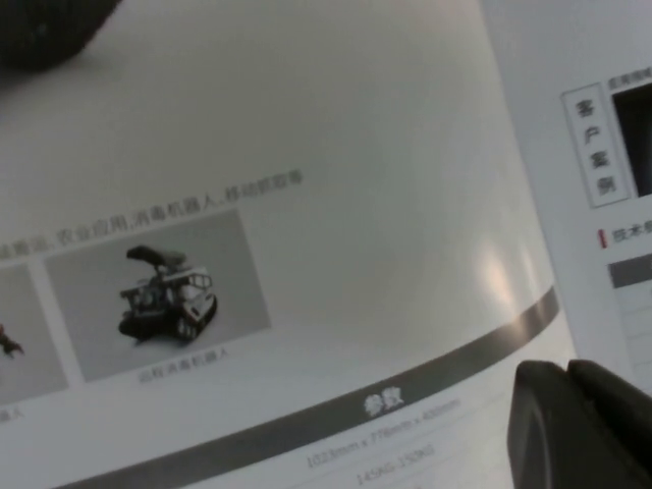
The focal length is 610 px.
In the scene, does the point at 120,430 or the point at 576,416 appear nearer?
the point at 576,416

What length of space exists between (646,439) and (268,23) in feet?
0.435

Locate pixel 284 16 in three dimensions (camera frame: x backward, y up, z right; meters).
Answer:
(-0.167, 0.064, -0.010)

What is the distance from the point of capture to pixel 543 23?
19.5 cm

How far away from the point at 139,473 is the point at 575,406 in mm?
116

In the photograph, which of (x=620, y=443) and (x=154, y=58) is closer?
(x=620, y=443)

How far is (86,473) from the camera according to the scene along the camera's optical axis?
0.526 feet

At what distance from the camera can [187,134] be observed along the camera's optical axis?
162 millimetres

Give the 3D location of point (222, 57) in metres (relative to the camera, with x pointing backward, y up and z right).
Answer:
(-0.163, 0.052, -0.026)

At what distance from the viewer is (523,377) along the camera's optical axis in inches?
4.23

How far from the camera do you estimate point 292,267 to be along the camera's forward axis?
0.168m

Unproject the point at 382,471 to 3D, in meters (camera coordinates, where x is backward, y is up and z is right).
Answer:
(-0.177, -0.062, 0.017)

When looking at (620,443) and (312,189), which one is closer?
(620,443)

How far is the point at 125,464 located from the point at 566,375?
115 millimetres

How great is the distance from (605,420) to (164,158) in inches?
4.66

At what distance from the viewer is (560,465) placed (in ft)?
0.253

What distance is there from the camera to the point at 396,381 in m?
0.177

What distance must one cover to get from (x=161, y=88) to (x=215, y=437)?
0.307ft

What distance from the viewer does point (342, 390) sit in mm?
173

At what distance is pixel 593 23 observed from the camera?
19.9cm

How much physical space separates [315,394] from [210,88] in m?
0.088
